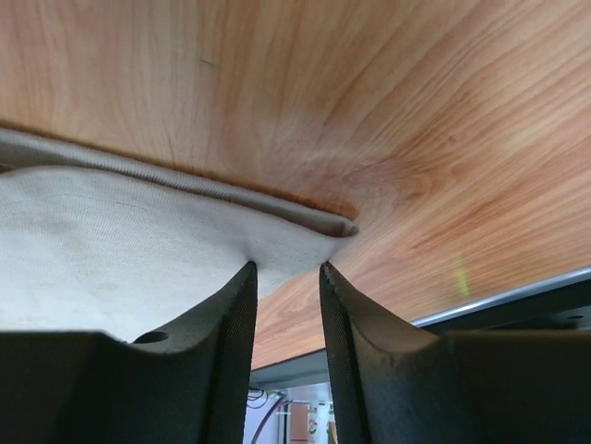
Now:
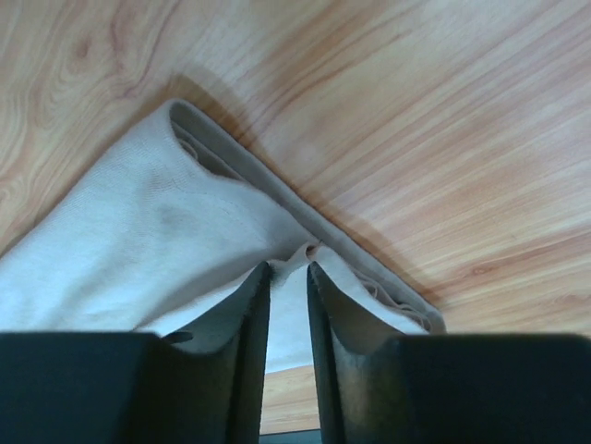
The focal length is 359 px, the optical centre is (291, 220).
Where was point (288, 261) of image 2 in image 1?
moved
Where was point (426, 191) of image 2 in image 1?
out of view
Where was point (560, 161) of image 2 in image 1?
out of view
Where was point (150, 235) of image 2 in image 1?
out of view
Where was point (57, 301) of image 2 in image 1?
out of view
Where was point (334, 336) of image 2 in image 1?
on the gripper
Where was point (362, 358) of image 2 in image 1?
on the gripper
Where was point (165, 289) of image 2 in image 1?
out of view
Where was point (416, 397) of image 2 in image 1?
on the gripper
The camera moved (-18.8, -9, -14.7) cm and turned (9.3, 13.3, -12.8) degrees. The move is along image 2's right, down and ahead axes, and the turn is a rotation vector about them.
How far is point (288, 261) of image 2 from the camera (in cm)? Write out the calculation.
Match in image 1: it moved, so can't triangulate
Depth ≈ 15.1 cm
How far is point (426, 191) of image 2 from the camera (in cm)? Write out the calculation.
Match in image 1: out of view, so can't triangulate
Depth ≈ 13.0 cm
